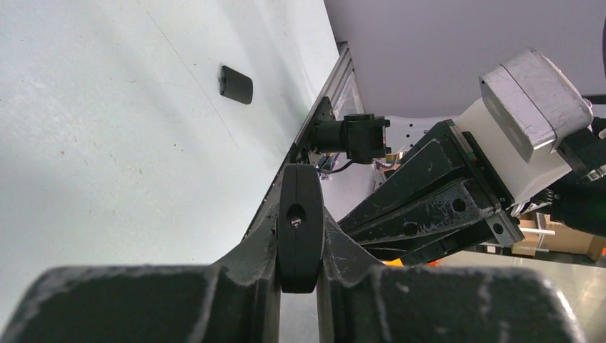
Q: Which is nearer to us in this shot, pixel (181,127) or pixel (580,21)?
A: pixel (181,127)
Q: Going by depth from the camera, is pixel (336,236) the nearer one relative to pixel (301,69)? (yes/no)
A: yes
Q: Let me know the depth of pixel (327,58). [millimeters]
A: around 688 millimetres
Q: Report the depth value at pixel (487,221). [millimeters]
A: around 178 millimetres
